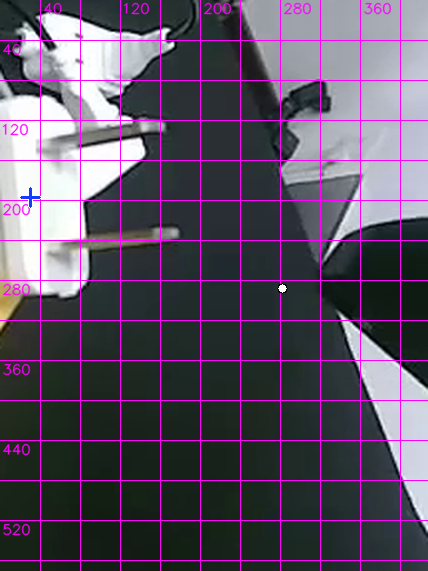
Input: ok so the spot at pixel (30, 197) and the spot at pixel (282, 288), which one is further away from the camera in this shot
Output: The spot at pixel (282, 288).
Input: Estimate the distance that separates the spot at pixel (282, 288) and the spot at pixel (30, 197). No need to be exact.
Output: 45 centimeters.
